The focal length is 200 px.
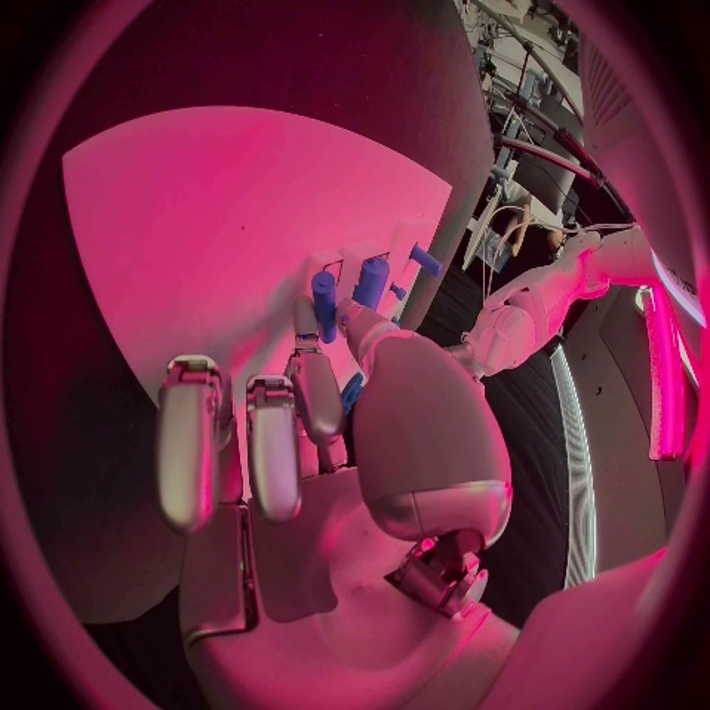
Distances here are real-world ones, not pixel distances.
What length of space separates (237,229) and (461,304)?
2132mm

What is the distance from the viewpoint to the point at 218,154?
50 millimetres

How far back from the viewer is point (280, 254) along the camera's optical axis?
0.331 ft

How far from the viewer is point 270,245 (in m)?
0.092

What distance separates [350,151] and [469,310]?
6.872ft

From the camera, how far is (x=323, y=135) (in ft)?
0.257

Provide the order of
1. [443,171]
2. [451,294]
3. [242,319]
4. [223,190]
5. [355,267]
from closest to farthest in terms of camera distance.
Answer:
[223,190] → [242,319] → [355,267] → [443,171] → [451,294]

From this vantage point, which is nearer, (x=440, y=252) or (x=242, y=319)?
(x=242, y=319)

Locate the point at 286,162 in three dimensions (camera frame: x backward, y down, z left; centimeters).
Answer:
(-7.3, -7.2, 3.1)

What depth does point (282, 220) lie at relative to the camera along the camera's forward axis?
0.295 feet

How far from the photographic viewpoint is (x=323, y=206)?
0.106 m

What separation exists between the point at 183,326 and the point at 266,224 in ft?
0.184

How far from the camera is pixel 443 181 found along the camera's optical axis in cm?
22.7

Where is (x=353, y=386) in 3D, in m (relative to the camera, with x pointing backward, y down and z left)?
(-0.362, 0.046, 0.003)

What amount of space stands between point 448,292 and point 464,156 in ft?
5.913

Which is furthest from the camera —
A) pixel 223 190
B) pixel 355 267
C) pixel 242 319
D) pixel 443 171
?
pixel 443 171

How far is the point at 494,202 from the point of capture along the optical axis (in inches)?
43.99

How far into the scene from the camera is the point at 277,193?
8.0cm

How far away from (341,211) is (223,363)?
0.108 metres

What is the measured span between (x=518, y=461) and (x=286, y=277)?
5.134 feet

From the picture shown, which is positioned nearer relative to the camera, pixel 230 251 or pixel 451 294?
pixel 230 251

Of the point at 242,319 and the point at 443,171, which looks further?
the point at 443,171

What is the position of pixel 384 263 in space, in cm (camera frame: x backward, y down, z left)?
(-15.6, -6.0, -2.4)
